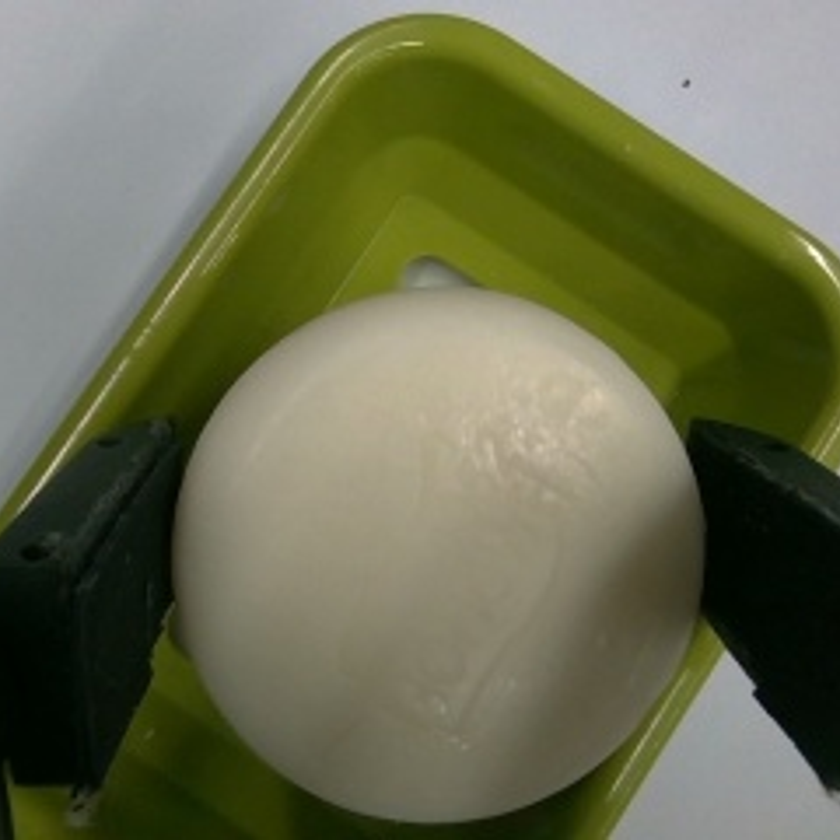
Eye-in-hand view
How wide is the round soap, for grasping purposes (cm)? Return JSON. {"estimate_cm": 5.5}
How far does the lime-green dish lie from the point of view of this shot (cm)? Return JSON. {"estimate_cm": 12.9}
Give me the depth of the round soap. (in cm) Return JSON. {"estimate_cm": 7.6}
